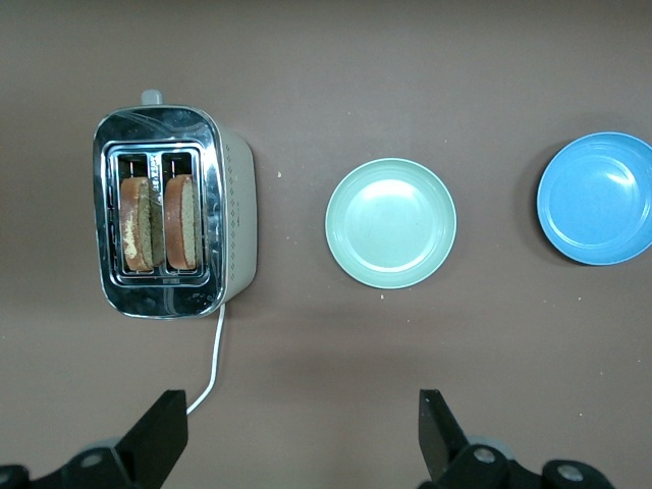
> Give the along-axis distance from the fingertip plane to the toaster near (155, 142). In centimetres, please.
That'd be 29.2 cm.
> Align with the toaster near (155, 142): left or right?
Left for the toaster near (155, 142).
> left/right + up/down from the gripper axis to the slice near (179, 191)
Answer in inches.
Move the gripper 5.9 in left and 4.0 in up.
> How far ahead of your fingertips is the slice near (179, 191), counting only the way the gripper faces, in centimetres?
26.3 cm in the pointing direction.
